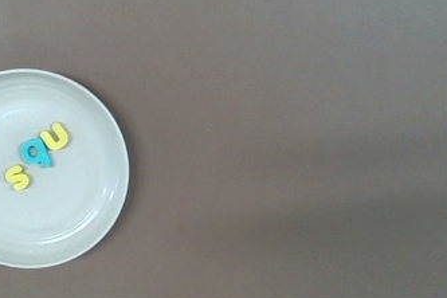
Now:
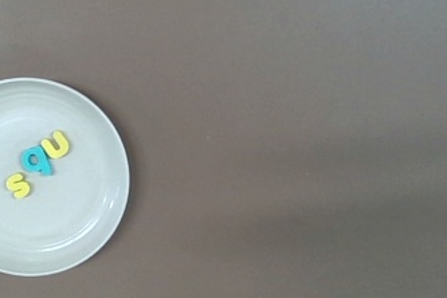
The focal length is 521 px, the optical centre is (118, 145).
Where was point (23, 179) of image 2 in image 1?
[22, 171]
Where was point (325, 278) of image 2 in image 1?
[325, 270]
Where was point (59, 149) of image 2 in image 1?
[59, 141]
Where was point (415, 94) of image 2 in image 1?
[416, 85]
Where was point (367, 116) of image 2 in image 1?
[367, 107]
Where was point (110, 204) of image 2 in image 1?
[110, 196]
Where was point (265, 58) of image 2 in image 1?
[265, 49]
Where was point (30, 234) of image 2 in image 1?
[29, 226]
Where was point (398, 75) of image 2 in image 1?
[398, 66]
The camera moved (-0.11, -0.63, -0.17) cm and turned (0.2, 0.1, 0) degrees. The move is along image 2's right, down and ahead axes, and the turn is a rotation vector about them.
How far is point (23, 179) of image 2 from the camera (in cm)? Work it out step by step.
Same point in image 1: (22, 171)
Lens distortion: small
With the camera's turn undone = (22, 171) rotated by (-0.2, -0.1, 0) degrees = (21, 173)
Parallax in y = 173 - 179 = -6 px, too small to triangulate
Depth ≈ 52.6 cm
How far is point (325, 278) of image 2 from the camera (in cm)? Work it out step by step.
Same point in image 1: (325, 270)
Lens distortion: small
With the camera's turn undone = (325, 270) rotated by (-0.2, -0.1, 0) degrees = (324, 272)
Parallax in y = 272 - 278 = -6 px, too small to triangulate
Depth ≈ 54.5 cm
